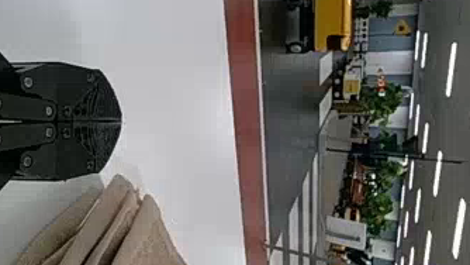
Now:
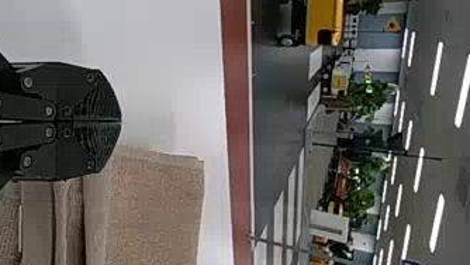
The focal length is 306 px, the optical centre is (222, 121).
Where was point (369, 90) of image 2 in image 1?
[382, 94]
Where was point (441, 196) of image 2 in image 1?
[462, 200]
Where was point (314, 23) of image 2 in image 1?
[323, 28]
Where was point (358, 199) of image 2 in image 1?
[375, 205]
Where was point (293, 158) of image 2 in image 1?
[306, 164]
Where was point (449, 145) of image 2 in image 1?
[468, 148]
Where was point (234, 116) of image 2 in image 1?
[245, 124]
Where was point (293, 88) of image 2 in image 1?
[304, 94]
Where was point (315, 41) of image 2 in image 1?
[325, 47]
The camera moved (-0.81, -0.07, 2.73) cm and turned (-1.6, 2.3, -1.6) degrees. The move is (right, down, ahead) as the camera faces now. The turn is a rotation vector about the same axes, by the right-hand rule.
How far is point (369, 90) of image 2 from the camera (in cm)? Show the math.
Match in image 1: (382, 94)
Lens distortion: small
Without the rotation = (382, 94) rotated by (1.6, -2.3, 1.6) degrees = (368, 90)
Disparity in x = 368 - 369 = -1 px, too small to triangulate
Estimated depth ≈ 873.2 cm
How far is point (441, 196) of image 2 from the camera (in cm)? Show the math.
Match in image 1: (462, 200)
Lens distortion: small
Without the rotation = (462, 200) rotated by (1.6, -2.3, 1.6) degrees = (439, 195)
Disparity in x = 439 - 441 = -2 px, too small to triangulate
Estimated depth ≈ 612.4 cm
